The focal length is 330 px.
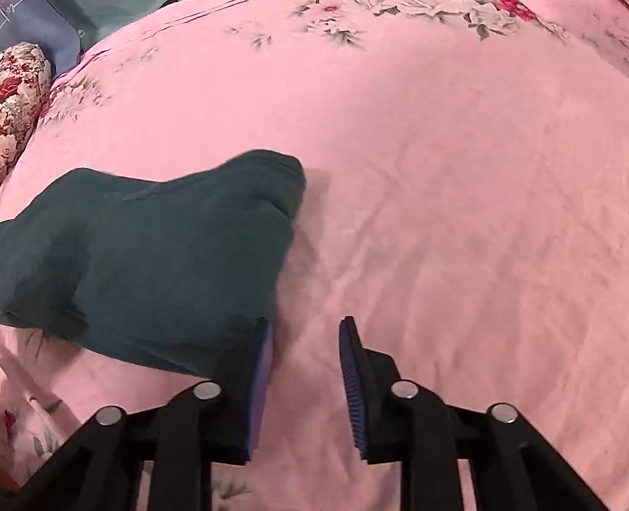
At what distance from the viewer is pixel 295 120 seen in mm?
252

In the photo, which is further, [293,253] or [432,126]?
[432,126]

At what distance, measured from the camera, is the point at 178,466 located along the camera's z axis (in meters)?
0.051

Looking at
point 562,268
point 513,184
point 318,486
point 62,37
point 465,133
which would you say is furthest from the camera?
point 62,37

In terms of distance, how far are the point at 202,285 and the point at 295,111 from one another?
0.569 ft

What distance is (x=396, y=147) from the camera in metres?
0.213

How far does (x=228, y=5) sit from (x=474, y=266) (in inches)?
21.27

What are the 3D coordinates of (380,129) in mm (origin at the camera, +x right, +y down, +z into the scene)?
(48, -91, 224)

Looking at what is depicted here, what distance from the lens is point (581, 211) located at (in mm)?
155

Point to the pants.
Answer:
(150, 264)

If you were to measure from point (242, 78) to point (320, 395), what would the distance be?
1.003 ft

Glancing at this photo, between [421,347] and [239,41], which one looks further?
[239,41]

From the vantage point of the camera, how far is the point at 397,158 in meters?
0.208

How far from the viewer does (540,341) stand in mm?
131

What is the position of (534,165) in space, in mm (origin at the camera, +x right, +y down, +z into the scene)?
(145, -58, 179)

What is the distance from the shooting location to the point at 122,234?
0.695ft

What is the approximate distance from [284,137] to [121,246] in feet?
0.483

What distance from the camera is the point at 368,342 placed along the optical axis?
156mm
